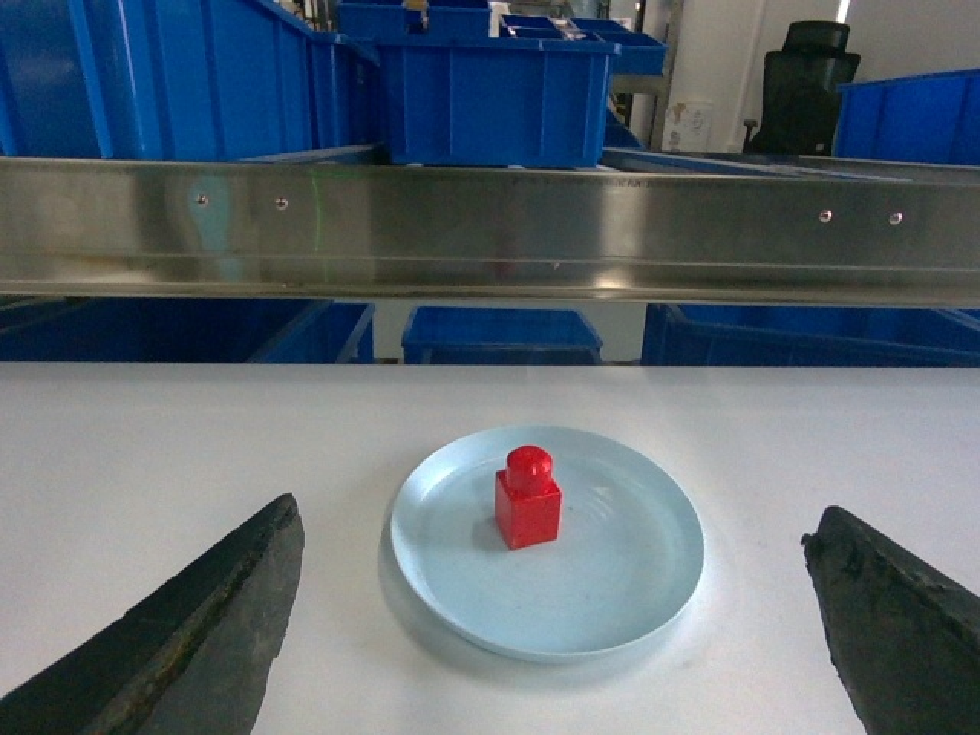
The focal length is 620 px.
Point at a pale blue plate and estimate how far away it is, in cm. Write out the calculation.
Position in the image: (627, 576)
Edge pixels: (391, 543), (703, 543)
Size in pixels = 703 - 391 = 312 px
Real size ≈ 17.7 cm
Depth = focal length · real size / size in pixels = 620 · 17.7 / 312 = 35.2 cm
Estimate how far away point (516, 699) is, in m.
0.285
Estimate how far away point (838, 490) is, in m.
0.429
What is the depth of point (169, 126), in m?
0.447
